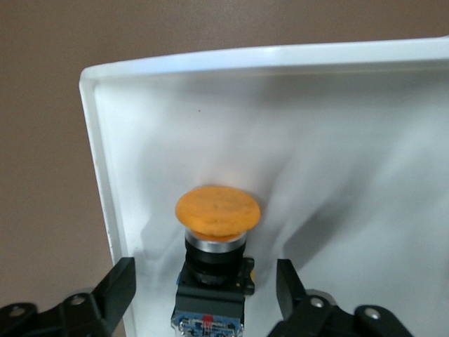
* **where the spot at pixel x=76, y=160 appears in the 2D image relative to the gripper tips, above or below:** above
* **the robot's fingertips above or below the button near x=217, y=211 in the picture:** below
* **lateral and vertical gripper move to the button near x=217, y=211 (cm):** right: 0.6, up: 4.6
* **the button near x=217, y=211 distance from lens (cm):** 11.9
